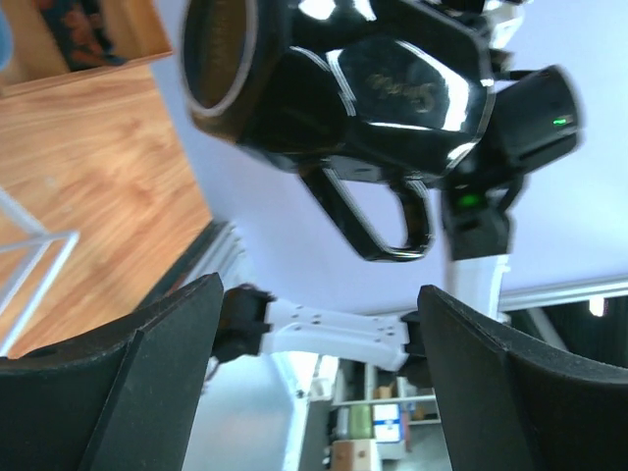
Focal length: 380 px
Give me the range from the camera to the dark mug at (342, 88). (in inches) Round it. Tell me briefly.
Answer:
From the viewpoint of this photo, the dark mug at (342, 88) is 5 in away.
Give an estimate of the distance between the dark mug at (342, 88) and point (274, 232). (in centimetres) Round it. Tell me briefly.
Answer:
As the crow flies, the dark mug at (342, 88) to point (274, 232) is 71 cm.
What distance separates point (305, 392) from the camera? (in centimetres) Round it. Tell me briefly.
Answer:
The camera is separated from point (305, 392) by 110 cm.
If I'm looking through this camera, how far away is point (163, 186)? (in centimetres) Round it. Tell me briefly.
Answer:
Measured from the camera, point (163, 186) is 60 cm away.
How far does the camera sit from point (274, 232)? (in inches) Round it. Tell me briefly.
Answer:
From the viewpoint of this photo, point (274, 232) is 32 in away.
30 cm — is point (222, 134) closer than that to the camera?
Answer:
yes
